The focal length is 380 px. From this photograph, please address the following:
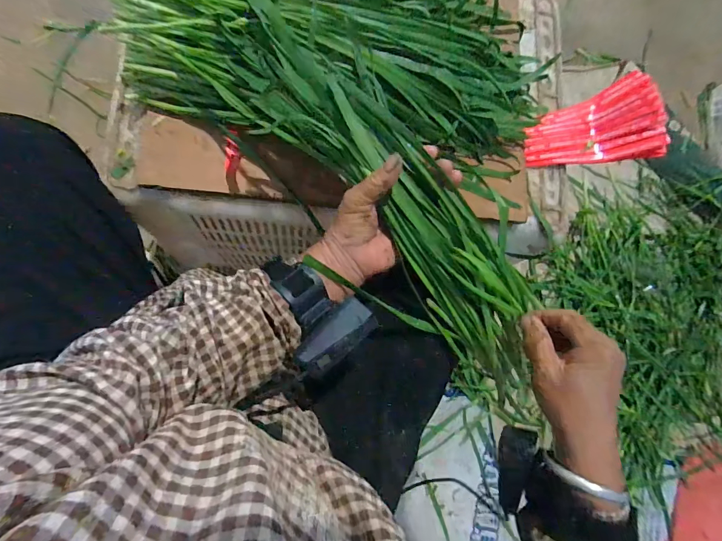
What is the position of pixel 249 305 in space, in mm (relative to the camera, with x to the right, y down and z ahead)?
(-87, 27, 295)

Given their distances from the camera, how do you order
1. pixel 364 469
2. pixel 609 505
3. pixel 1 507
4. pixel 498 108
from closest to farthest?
pixel 1 507, pixel 609 505, pixel 364 469, pixel 498 108

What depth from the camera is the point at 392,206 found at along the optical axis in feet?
1.116

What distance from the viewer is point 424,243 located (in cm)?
34.3

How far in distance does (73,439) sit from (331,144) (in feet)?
0.915

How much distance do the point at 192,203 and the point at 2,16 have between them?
108.7 centimetres

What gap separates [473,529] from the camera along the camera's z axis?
2.568ft

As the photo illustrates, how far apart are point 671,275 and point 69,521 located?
1160mm

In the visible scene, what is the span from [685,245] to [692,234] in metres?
0.034

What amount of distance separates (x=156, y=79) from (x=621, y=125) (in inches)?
22.33

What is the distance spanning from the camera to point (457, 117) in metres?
0.443

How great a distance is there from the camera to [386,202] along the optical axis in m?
0.341

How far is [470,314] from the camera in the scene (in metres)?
0.360

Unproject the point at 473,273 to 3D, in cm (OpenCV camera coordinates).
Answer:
(10.2, 0.2, 34.3)

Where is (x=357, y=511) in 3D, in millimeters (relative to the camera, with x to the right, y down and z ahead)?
(-2, 150, 236)

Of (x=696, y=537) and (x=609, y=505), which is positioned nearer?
(x=609, y=505)

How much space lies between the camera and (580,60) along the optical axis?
3.380 feet

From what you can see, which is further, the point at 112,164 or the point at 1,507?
the point at 112,164

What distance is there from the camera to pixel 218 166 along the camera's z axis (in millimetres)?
432

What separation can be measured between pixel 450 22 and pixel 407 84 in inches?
4.46

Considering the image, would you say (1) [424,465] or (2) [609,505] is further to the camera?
(1) [424,465]

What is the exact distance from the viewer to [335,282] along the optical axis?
0.340 metres

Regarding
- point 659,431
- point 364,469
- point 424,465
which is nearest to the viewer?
point 364,469
